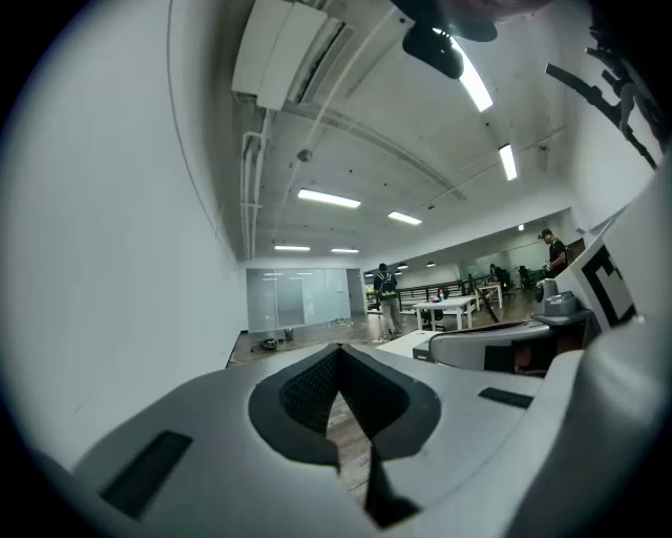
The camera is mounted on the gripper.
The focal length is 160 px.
When the person at 385,294 and the point at 239,302 are compared by distance to the camera, the closer is the person at 385,294.
In camera coordinates, the point at 316,157 has a depth of 2.56 m.
Measured in 3D, the distance from the person at 385,294 to the point at 459,233 is 3.05 m.
